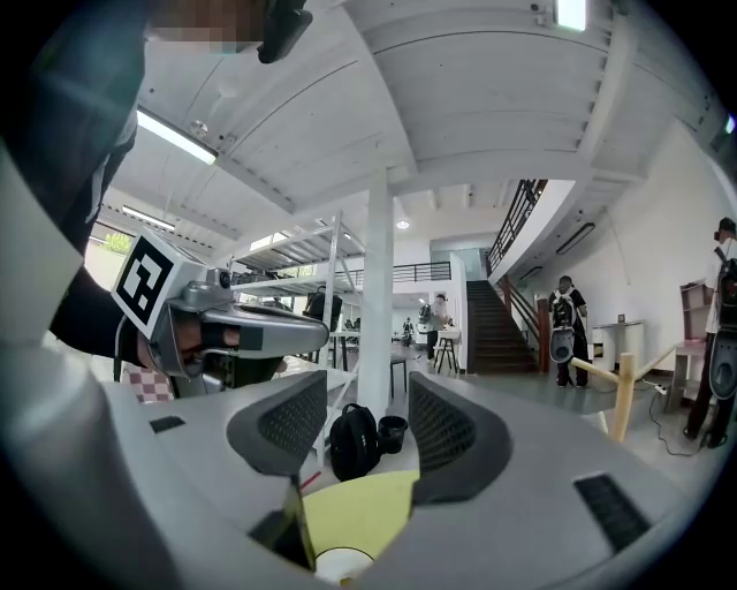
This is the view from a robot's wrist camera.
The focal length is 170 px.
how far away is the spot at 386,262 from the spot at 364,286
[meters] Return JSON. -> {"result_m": 0.30}
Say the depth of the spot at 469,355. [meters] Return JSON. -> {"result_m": 2.76}
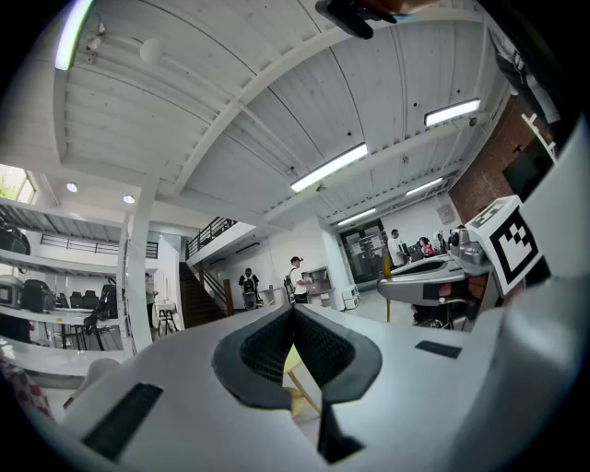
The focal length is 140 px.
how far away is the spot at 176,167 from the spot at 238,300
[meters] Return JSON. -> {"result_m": 5.42}
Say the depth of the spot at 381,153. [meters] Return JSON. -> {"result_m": 2.07}
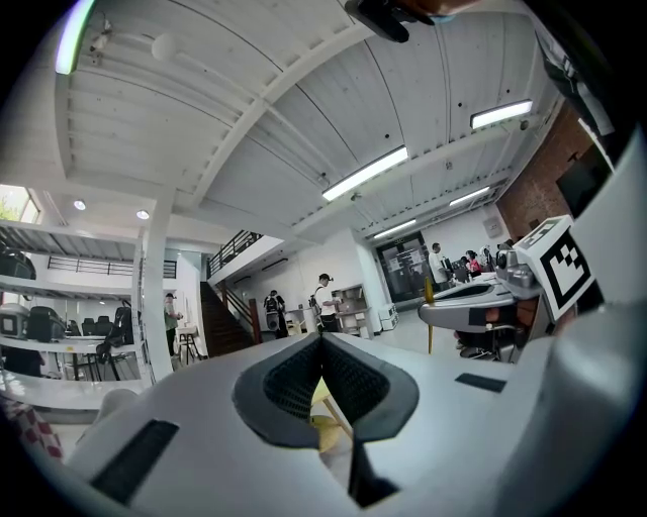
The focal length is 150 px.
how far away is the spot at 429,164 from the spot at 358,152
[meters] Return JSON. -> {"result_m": 1.28}
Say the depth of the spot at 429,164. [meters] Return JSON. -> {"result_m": 1.96}
